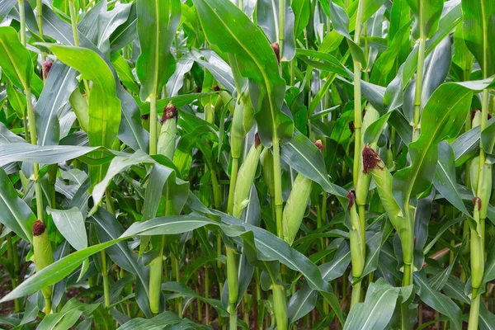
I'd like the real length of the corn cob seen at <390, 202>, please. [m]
Roughly 0.28 m
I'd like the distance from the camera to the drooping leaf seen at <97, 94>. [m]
Roughly 1.54 m
